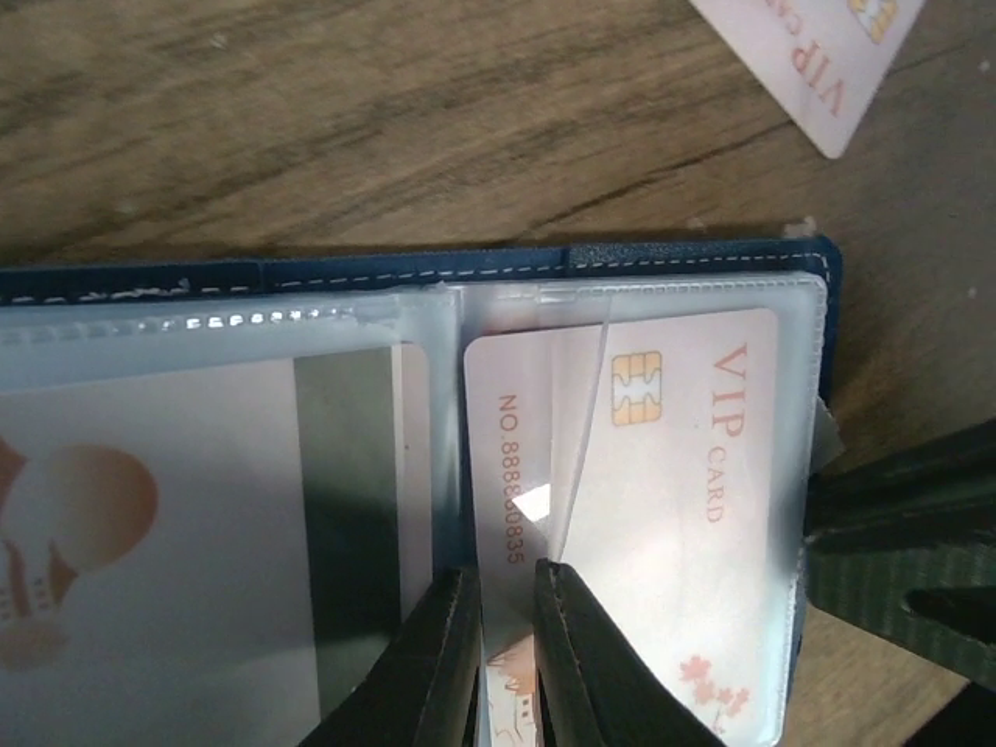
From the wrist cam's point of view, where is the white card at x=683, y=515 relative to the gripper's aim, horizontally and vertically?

Adjust 0.029m to the right and 0.008m up.

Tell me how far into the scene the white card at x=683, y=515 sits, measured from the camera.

That's 0.102m.

